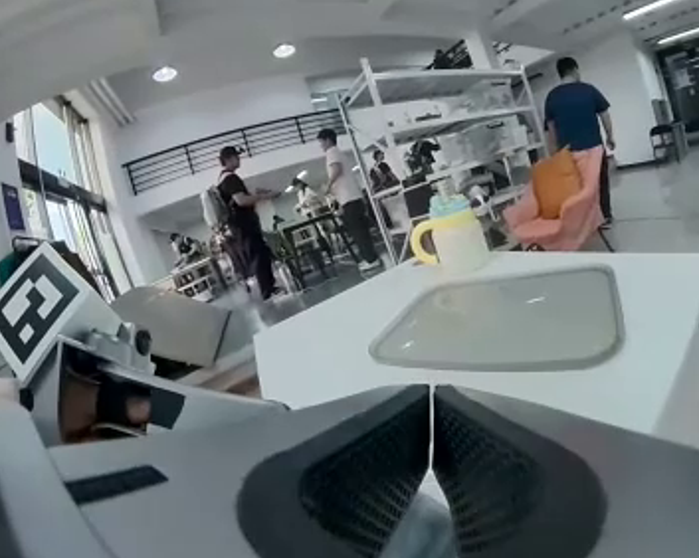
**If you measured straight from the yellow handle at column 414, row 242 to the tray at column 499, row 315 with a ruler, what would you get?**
34.9 cm

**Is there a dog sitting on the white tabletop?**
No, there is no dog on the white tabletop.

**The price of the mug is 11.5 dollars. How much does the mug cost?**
The mug costs 11.5 dollars.

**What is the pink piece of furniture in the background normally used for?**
It is a chair, which is normally used for sitting.

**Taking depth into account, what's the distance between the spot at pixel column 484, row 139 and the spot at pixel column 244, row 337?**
276.3 cm

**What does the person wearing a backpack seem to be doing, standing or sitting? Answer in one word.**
Standing

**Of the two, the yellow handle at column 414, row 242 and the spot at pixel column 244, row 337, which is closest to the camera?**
the yellow handle at column 414, row 242

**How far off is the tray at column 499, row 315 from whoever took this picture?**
40.9 cm

